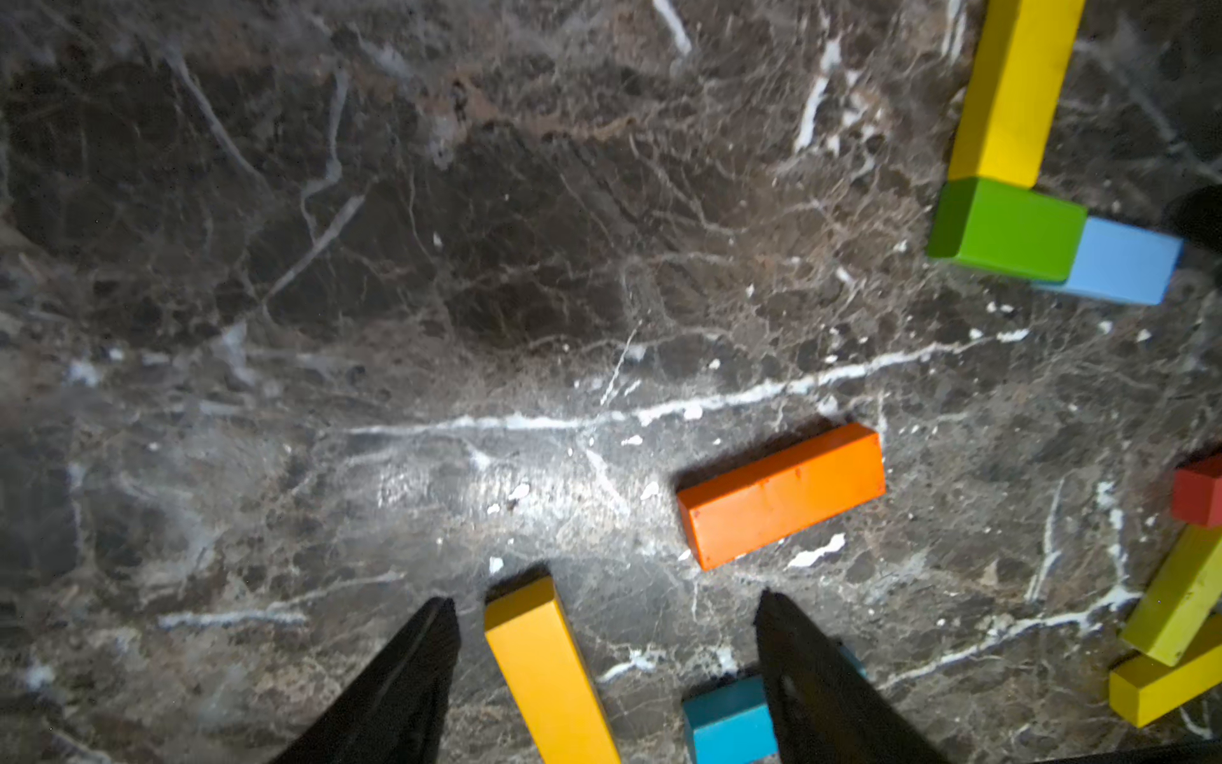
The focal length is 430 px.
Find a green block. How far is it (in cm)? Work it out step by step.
Location: (1003, 229)
Edges: (936, 212), (1077, 247)
Size in the image = sqrt((1077 - 936)^2 + (247 - 212)^2) = 145 px
Actual size ≈ 6.3 cm
Depth = focal length * actual size / size in the image = 430 * 6.3 / 145 = 18.7 cm
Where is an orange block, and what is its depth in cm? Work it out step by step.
Location: (825, 475)
Edges: (686, 534), (881, 455)
Size in the image = sqrt((881 - 686)^2 + (534 - 455)^2) = 210 px
Actual size ≈ 9.0 cm
Depth = focal length * actual size / size in the image = 430 * 9.0 / 210 = 18.4 cm
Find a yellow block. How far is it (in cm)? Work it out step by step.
Location: (528, 635)
Edges: (514, 696), (585, 669)
Size in the image = sqrt((585 - 514)^2 + (696 - 669)^2) = 76 px
Actual size ≈ 2.9 cm
Depth = focal length * actual size / size in the image = 430 * 2.9 / 76 = 16.4 cm
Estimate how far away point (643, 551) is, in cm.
18.7
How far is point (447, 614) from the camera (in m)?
0.090
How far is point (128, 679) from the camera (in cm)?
15.4
